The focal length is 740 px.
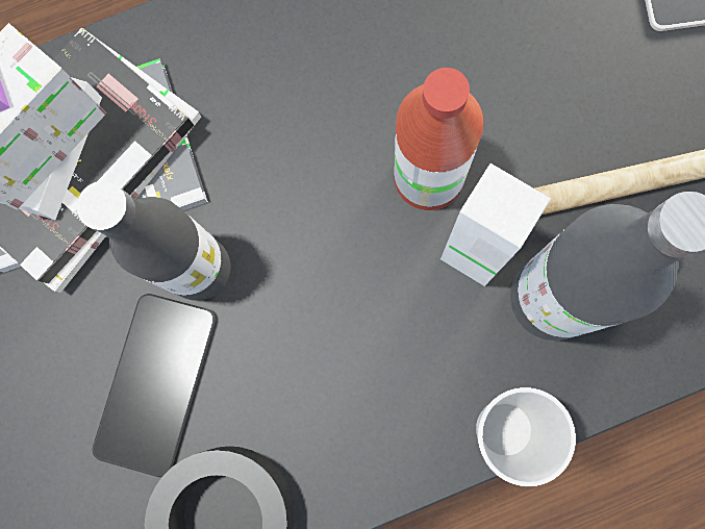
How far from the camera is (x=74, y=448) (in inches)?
25.72

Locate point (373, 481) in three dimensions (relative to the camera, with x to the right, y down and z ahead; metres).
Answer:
(0.018, 0.187, 0.637)

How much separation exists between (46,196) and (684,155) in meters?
0.547

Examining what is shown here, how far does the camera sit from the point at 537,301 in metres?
0.555

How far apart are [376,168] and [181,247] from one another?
22.4 cm

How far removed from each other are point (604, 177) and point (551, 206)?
5.3cm

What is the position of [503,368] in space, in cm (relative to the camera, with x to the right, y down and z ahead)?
(13.3, 9.1, 64.8)

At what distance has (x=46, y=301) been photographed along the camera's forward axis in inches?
26.64

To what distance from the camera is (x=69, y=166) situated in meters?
0.635

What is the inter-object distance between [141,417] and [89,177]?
0.213 meters

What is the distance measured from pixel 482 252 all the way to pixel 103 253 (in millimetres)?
350

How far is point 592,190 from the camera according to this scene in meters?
0.645

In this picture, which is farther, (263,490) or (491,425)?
(491,425)

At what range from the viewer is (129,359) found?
2.152 ft

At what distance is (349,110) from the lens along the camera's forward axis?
0.694 meters

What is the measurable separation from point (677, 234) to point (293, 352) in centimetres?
37.8

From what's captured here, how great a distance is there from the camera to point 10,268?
678 mm

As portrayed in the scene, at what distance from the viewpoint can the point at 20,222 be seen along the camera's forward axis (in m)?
0.641

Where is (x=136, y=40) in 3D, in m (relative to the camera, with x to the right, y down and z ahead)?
(-0.207, -0.215, 0.716)
